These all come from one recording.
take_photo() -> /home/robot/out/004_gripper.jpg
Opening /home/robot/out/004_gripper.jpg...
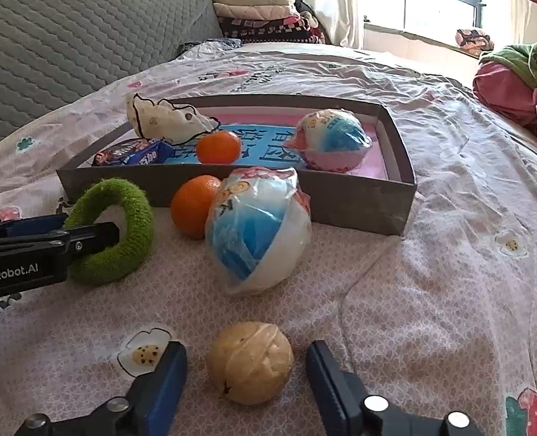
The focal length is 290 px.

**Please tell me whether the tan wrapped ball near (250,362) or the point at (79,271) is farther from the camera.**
the point at (79,271)

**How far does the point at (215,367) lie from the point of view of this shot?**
9.7 cm

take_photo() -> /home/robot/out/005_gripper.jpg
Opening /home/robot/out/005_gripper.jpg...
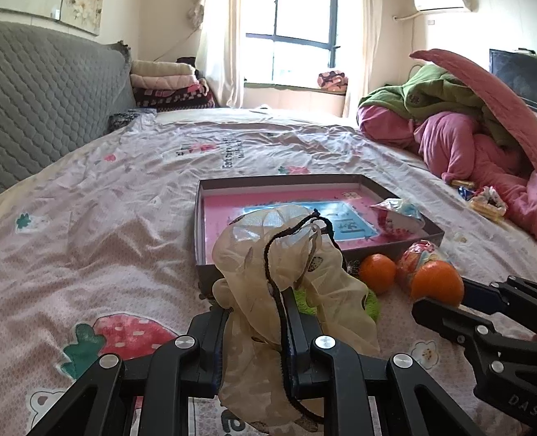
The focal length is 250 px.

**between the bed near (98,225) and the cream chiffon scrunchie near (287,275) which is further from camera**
the bed

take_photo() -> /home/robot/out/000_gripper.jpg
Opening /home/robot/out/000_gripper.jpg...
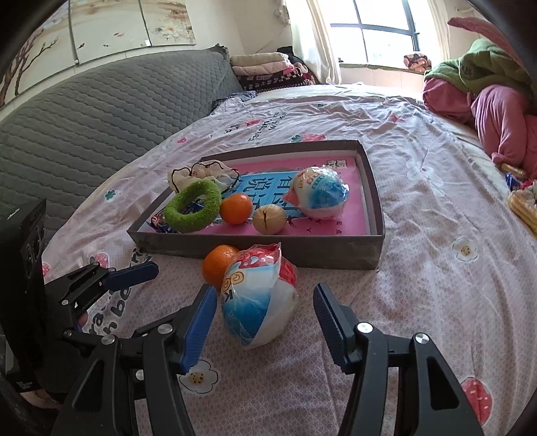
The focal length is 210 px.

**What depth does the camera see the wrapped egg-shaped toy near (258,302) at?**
10.7 cm

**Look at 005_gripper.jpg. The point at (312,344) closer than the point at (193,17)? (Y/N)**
Y

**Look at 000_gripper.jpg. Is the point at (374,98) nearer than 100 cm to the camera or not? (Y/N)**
Y

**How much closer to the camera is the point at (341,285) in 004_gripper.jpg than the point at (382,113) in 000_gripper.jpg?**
32.1 cm

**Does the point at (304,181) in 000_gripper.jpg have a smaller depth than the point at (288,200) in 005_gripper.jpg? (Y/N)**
Y

